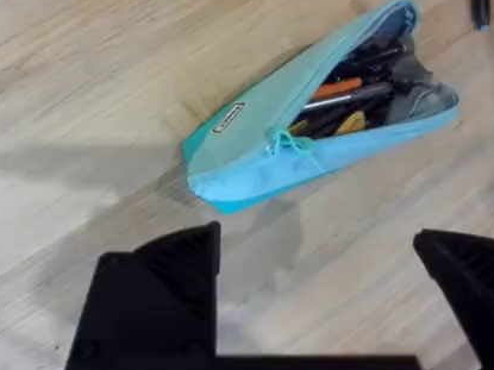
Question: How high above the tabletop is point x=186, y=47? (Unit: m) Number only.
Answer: 0.000

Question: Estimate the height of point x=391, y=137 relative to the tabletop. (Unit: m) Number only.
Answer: 0.097

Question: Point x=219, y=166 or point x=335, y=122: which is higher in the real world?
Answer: point x=219, y=166

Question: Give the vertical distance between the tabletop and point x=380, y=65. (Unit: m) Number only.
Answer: 0.036

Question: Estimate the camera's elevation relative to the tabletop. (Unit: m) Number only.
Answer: 0.382

